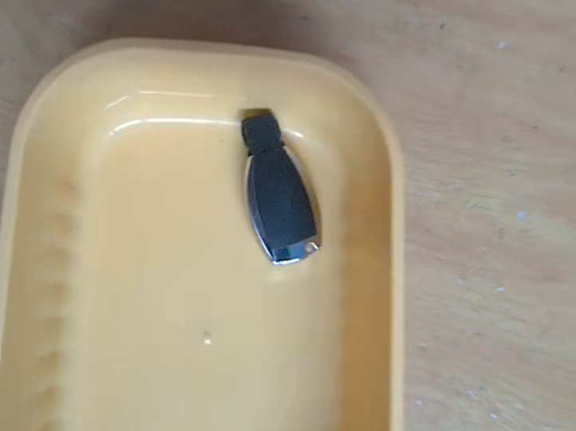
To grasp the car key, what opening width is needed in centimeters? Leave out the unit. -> 3.1
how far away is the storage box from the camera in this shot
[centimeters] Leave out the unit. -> 27.4
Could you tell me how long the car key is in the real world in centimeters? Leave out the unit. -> 7.9
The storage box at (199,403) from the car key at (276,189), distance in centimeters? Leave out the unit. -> 11.0
